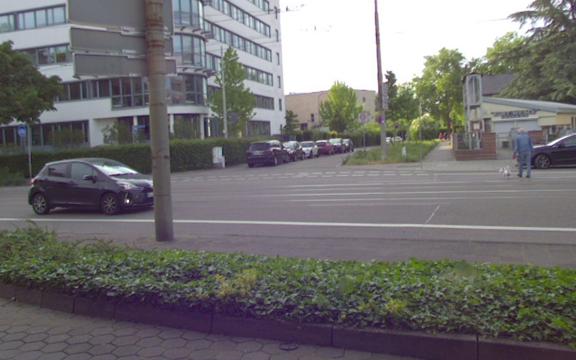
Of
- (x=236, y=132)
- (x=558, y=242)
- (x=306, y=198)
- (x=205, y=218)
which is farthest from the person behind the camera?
(x=236, y=132)

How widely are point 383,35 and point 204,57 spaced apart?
61.3ft

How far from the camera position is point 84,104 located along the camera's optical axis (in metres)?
42.0

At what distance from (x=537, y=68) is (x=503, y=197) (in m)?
72.1

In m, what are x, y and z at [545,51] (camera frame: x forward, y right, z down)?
(75.55, 36.29, -17.79)

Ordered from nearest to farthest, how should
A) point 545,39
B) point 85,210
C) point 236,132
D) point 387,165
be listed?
point 85,210 → point 387,165 → point 236,132 → point 545,39

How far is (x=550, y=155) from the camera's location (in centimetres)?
2346

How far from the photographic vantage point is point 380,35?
29852mm

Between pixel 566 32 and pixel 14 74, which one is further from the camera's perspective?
pixel 566 32

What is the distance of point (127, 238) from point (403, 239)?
5109mm

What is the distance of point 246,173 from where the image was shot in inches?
1176

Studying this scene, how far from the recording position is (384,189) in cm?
1731

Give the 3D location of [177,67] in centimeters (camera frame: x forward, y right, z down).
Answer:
(966, -204, -202)

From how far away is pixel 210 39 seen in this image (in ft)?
147

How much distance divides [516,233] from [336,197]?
22.4ft

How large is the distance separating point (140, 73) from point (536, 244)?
686 cm

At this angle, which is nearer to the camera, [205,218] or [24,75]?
[205,218]

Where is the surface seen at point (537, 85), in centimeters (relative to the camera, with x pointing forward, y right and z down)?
(7167, 3326, -1239)

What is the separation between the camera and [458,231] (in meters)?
9.76

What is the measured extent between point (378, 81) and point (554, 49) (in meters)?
58.2

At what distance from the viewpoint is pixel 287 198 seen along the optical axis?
52.7 ft

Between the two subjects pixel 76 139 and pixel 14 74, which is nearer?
pixel 14 74

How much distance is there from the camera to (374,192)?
16527 mm
